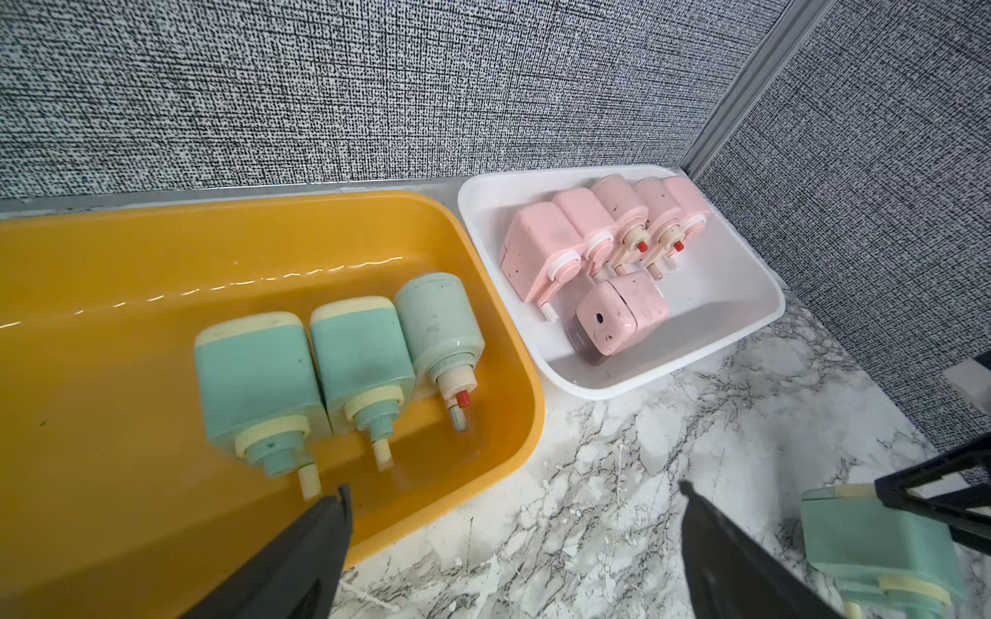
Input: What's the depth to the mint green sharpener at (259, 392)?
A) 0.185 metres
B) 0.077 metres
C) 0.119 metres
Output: A)
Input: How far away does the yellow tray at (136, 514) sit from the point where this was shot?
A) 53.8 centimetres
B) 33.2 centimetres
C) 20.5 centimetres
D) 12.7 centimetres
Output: C)
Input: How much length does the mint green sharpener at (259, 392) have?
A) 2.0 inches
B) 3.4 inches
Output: B)
